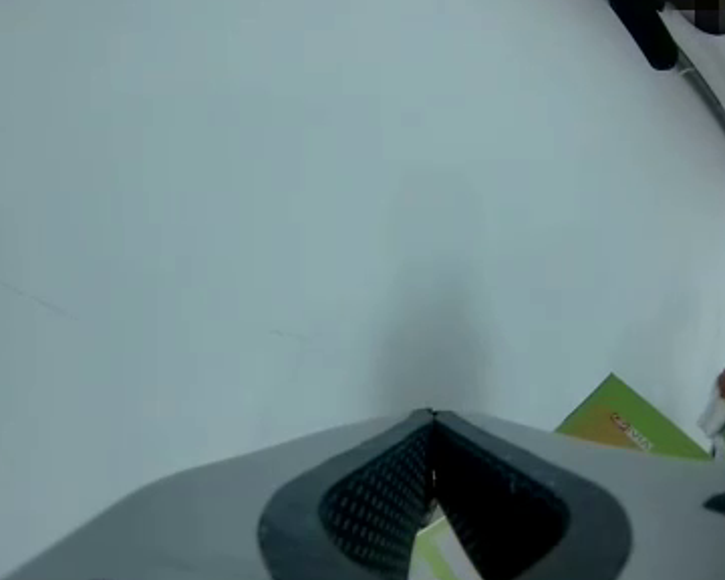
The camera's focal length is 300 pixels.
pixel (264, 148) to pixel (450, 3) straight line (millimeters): 651
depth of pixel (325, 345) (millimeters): 549
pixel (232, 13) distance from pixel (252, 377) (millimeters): 730
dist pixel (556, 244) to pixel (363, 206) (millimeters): 486
